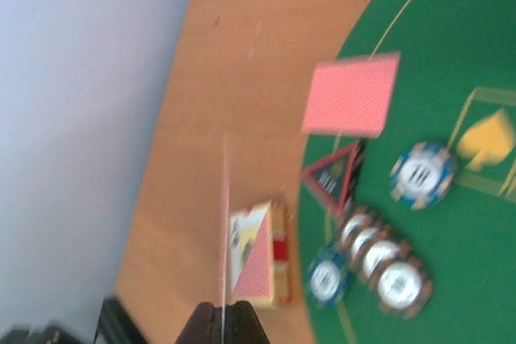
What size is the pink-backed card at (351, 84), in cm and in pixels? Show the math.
True span ≈ 6.8 cm
Edges: (341, 134), (358, 57)
Span in the image = sqrt((358 - 341)^2 + (134 - 57)^2) = 79 px
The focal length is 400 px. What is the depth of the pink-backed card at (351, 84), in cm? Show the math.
Depth = focal length * true span / span in the image = 400 * 6.8 / 79 = 34.4 cm
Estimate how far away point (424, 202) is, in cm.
25.8
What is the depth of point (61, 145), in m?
0.64
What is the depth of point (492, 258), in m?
0.23
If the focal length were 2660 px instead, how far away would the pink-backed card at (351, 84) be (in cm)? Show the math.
Depth = focal length * true span / span in the image = 2660 * 6.8 / 79 = 229.0 cm
